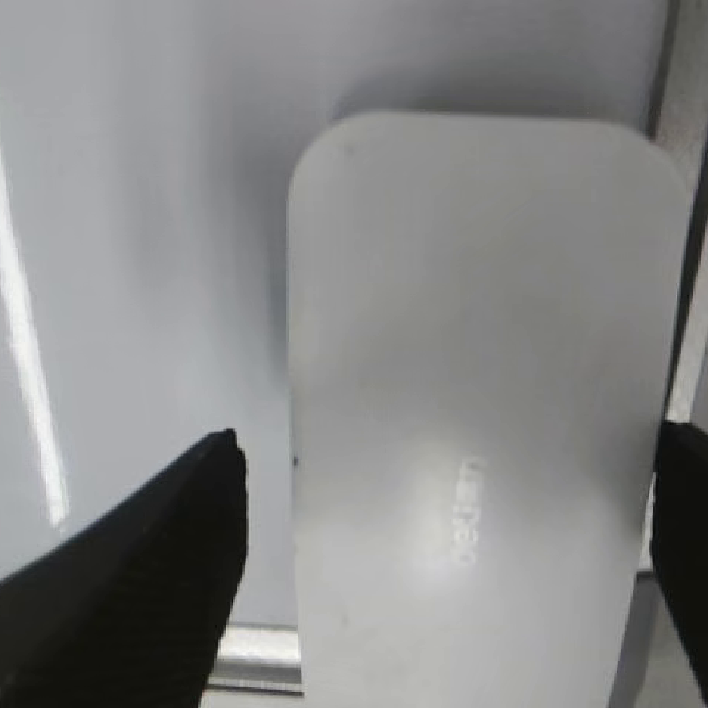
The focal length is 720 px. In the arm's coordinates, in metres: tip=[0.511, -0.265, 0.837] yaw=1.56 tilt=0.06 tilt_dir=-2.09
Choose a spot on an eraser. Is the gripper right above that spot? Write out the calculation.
Eraser: at (481, 368)
Spot straight below the gripper: (446, 476)
Offset right in the picture ≈ 0.006 m
Offset up in the picture ≈ 0.019 m
Picture right, in the arm's axes = (cos(yaw), sin(yaw)) = (cos(1.56), sin(1.56)) = (0.011, 1.000)
Picture up, in the arm's axes = (-sin(yaw), cos(yaw)) = (-1.000, 0.011)
Move = offset right × picture right + offset up × picture up = 0.006 × (0.011, 1.000) + 0.019 × (-1.000, 0.011) = (-0.019, 0.006) m
Goal = tip + move = (0.511, -0.265) + (-0.019, 0.006) = (0.492, -0.259) m
Length of the move = √((-0.019)² + 0.006²) = 0.01992 m
Lined up (within 0.02 m)? 0.01992 < 0.02, so yes
